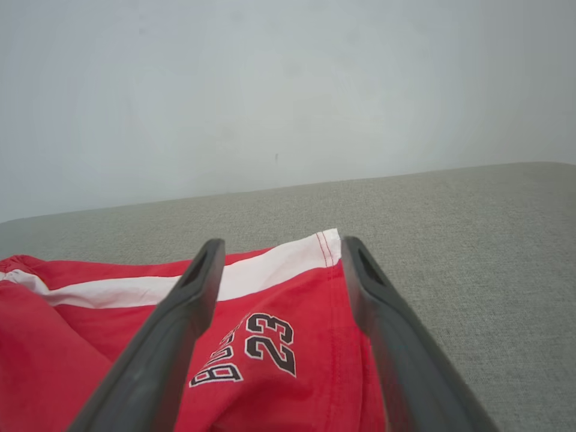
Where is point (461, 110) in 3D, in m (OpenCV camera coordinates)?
(0.289, -0.175, 0.478)

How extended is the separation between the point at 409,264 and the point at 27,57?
2.328ft

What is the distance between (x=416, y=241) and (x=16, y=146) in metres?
0.785

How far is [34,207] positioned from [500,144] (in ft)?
3.229

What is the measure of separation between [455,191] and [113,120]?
58.5cm

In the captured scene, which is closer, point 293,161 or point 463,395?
point 463,395

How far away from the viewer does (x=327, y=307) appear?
0.198 meters

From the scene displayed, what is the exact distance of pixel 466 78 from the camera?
0.454 m

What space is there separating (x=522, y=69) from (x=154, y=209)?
595 millimetres

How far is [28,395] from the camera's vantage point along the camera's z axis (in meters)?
0.155

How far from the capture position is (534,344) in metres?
0.168

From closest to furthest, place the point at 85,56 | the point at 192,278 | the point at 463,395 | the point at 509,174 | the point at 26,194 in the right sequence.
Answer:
the point at 463,395, the point at 192,278, the point at 509,174, the point at 85,56, the point at 26,194

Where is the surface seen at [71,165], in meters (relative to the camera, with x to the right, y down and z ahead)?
(-0.452, -0.105, 0.612)

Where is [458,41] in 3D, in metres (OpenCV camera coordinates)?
(0.257, -0.264, 0.430)

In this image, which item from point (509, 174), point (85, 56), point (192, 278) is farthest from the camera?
point (85, 56)

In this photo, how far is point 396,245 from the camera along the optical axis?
26.3 centimetres

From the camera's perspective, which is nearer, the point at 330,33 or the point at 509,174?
the point at 509,174

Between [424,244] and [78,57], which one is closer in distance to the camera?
[424,244]

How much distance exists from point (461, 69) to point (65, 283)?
1.891 ft

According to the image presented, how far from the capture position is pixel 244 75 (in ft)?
1.603

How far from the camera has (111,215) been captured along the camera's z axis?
42.7 centimetres

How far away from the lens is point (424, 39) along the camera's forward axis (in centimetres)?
43.5

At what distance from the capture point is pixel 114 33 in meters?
0.477
